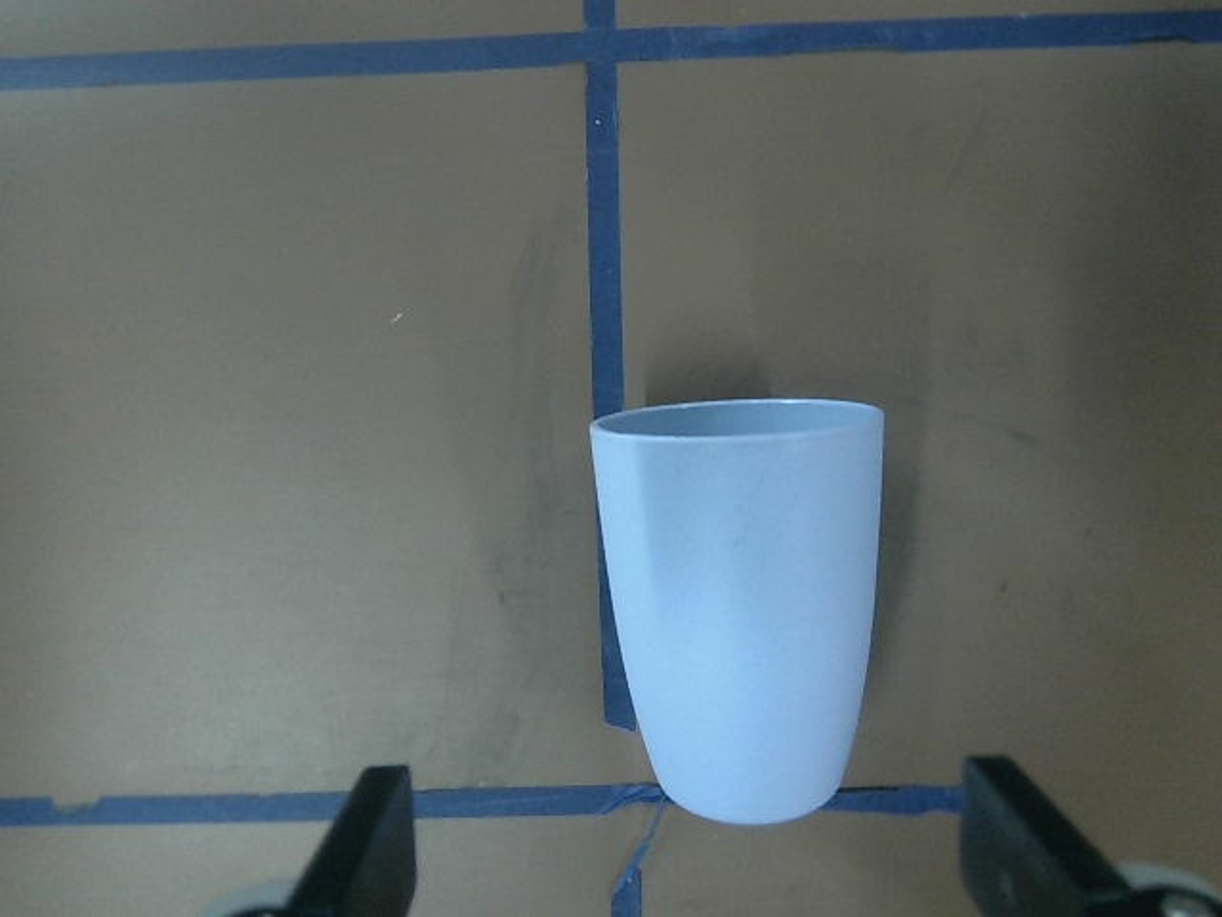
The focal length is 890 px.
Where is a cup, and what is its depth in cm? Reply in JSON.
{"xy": [736, 505], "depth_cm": 20.8}
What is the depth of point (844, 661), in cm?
22.6
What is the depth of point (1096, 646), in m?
0.282
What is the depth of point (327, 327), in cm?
27.7
